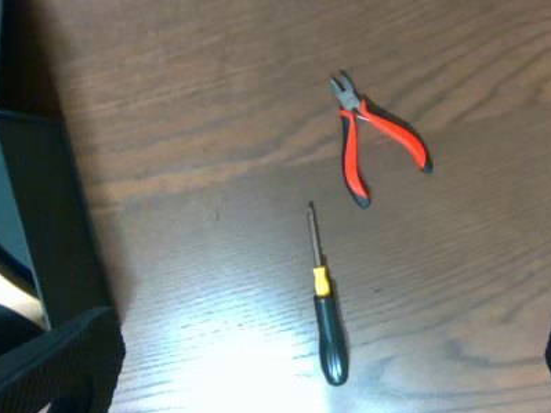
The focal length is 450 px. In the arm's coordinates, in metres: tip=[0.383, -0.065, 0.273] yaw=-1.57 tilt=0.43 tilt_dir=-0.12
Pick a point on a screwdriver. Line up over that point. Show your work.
Screwdriver: at (333, 341)
Spot straight below the gripper: (314, 221)
Error right in the picture: about 0.015 m
Error up in the picture: about -0.099 m
Picture right, in the arm's axes = (cos(yaw), sin(yaw)) = (cos(-1.57), sin(-1.57)) = (0.001, -1.000)
Picture up, in the arm's axes = (-sin(yaw), cos(yaw)) = (1.000, 0.001)
Move = error right * picture right + error up * picture up = 0.015 * (0.001, -1.000) + (-0.099) * (1.000, 0.001) = (-0.099, -0.015) m
Goal = tip + move = (0.383, -0.065) + (-0.099, -0.015) = (0.284, -0.080) m
Distance to move = sqrt((-0.099)^2 + (-0.015)^2) = 0.100 m
Already lined up (within 0.02 m)? 0.100 >= 0.02, so no
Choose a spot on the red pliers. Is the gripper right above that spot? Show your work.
Red pliers: at (358, 108)
Spot straight below the gripper: (314, 221)
Error right in the picture: about 0.035 m
Error up in the picture: about 0.093 m
Picture right, in the arm's axes = (cos(yaw), sin(yaw)) = (cos(-1.57), sin(-1.57)) = (0.001, -1.000)
Picture up, in the arm's axes = (-sin(yaw), cos(yaw)) = (1.000, 0.001)
Move = error right * picture right + error up * picture up = 0.035 * (0.001, -1.000) + 0.093 * (1.000, 0.001) = (0.093, -0.035) m
Goal = tip + move = (0.383, -0.065) + (0.093, -0.035) = (0.476, -0.100) m
Distance to move = sqrt(0.093^2 + (-0.035)^2) = 0.099 m
Lined up (within 0.02 m)? 0.099 >= 0.02, so no
